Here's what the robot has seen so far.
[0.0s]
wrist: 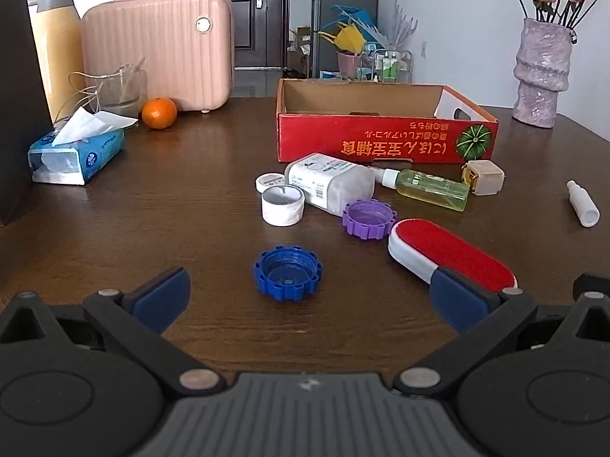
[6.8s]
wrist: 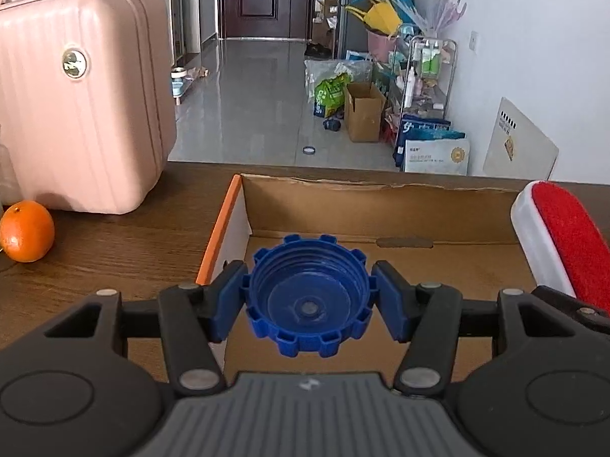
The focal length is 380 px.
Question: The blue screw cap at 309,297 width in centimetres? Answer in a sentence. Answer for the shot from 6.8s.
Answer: For the blue screw cap at 309,297, the width is 4.6 centimetres.

